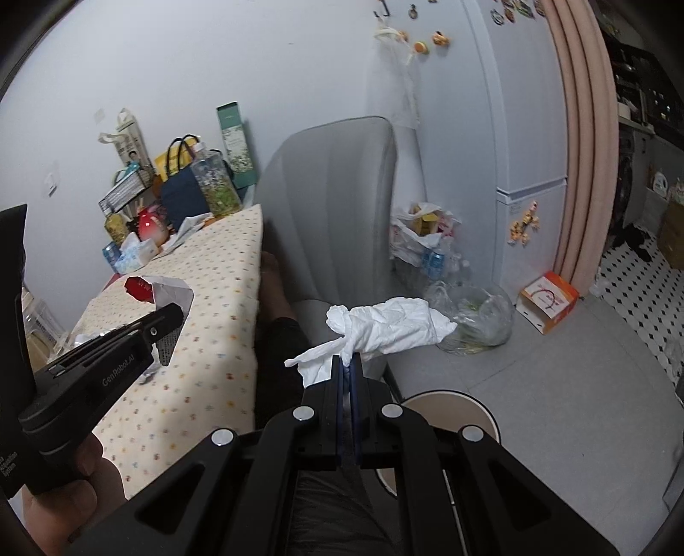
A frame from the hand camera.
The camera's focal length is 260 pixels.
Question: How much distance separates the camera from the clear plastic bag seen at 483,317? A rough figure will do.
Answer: It's about 0.83m away.

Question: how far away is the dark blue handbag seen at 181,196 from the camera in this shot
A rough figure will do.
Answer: It's 0.65m away.

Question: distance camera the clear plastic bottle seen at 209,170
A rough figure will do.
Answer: Approximately 0.57m.

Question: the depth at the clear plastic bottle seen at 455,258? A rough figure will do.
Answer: It's 1.04m away.

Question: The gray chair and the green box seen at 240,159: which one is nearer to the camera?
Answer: The gray chair.

